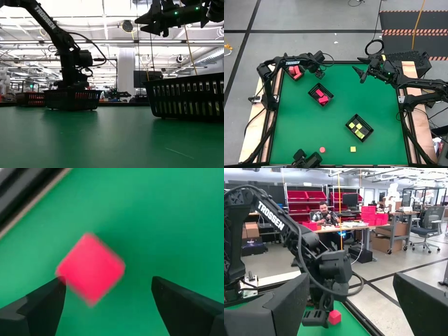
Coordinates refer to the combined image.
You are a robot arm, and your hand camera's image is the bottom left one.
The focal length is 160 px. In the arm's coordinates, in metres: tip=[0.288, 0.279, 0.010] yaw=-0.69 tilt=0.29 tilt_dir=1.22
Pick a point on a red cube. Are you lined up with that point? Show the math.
Red cube: at (90, 268)
Going straight down, the gripper lands at: (109, 285)
Offset right in the picture: about -0.011 m
Offset up in the picture: about 0.014 m
Picture right, in the arm's axes = (cos(yaw), sin(yaw)) = (cos(-0.69), sin(-0.69)) = (0.771, -0.637)
Picture up, in the arm's axes = (-sin(yaw), cos(yaw)) = (0.637, 0.771)
Move = offset right * picture right + offset up * picture up = -0.011 * (0.771, -0.637) + 0.014 * (0.637, 0.771) = (0.000, 0.018) m
Goal = tip + move = (0.288, 0.279) + (0.000, 0.018) = (0.288, 0.297) m
Distance to move = sqrt(0.000^2 + 0.018^2) = 0.018 m
Lined up (within 0.02 m)? 0.018 < 0.02, so yes
